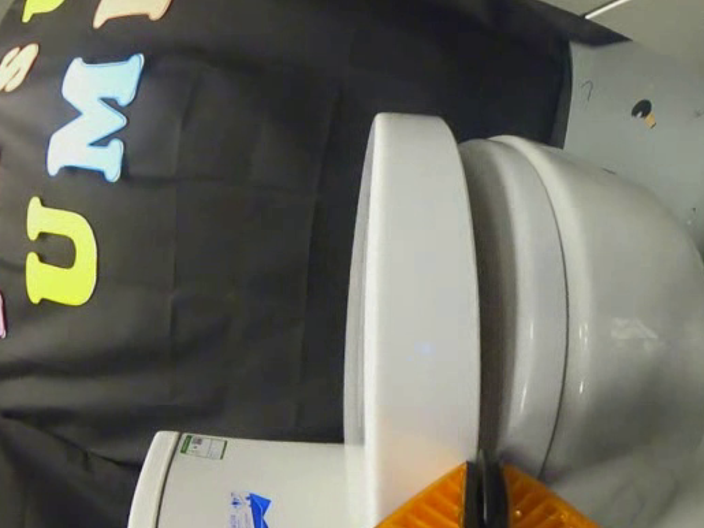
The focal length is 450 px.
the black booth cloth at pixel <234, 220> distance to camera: 41.8 inches.
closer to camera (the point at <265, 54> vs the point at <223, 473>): The point at <223, 473>.
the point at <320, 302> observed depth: 42.2 inches.
